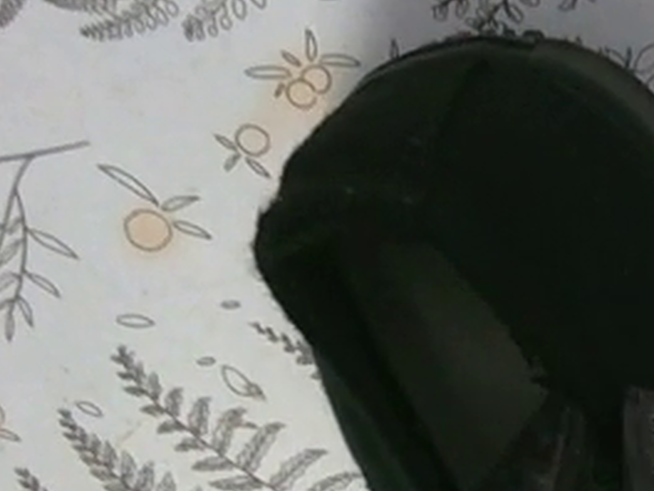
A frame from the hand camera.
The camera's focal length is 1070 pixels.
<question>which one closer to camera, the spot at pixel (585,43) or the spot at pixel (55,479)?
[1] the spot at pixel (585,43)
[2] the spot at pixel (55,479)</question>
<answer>1</answer>
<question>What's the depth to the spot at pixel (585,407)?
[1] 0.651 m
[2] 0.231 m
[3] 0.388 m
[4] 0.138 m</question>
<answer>4</answer>
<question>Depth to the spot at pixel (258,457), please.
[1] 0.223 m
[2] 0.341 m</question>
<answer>1</answer>
